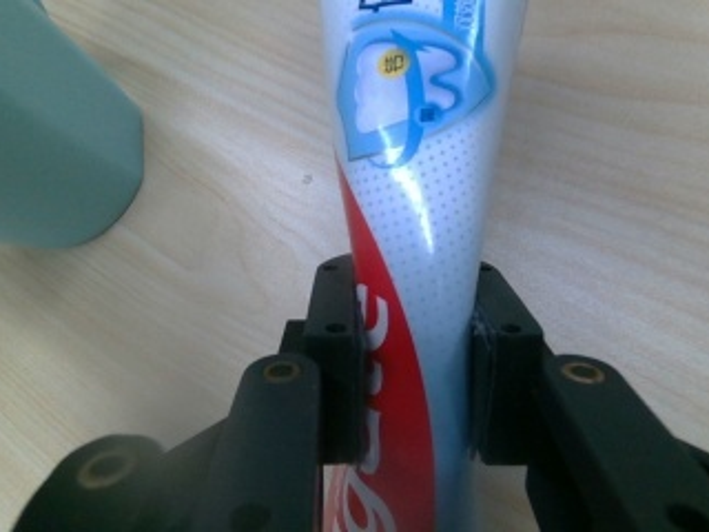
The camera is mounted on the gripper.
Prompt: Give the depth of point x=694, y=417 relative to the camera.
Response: 0.129 m

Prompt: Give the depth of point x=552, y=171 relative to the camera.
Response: 0.150 m

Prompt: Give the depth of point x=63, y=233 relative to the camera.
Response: 0.173 m

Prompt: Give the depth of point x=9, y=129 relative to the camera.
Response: 0.130 m

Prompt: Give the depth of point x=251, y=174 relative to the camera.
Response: 0.176 m

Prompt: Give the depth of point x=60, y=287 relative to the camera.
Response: 0.186 m

